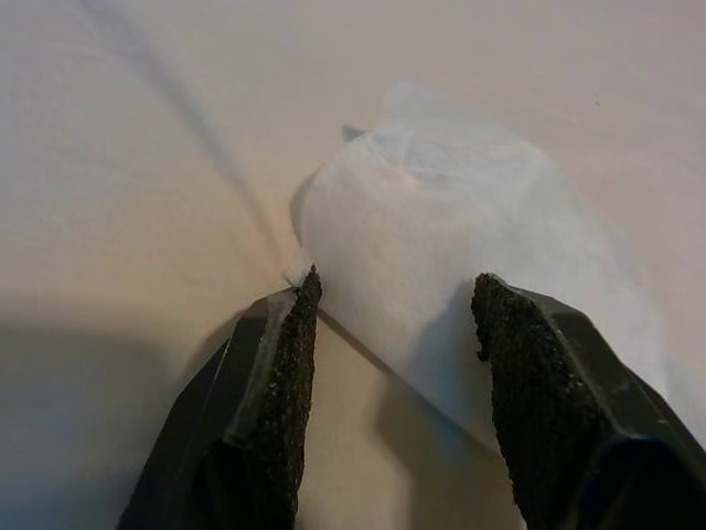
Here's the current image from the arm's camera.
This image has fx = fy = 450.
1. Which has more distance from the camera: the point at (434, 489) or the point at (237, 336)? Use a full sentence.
In terms of distance to the camera, between the point at (237, 336) and the point at (434, 489) the larger belongs to the point at (434, 489).
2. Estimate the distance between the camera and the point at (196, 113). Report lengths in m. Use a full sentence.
In camera coordinates, the point at (196, 113) has a depth of 0.121 m.
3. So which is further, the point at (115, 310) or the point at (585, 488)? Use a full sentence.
Ranking the point at (115, 310) and the point at (585, 488) by depth, the farther comes out as the point at (115, 310).
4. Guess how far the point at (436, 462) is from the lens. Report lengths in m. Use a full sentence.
The z-distance from the camera to the point at (436, 462) is 0.097 m.
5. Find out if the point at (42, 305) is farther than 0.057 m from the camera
yep
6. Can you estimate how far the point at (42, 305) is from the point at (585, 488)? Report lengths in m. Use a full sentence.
A string stretched from the point at (585, 488) to the point at (42, 305) would measure 0.101 m.
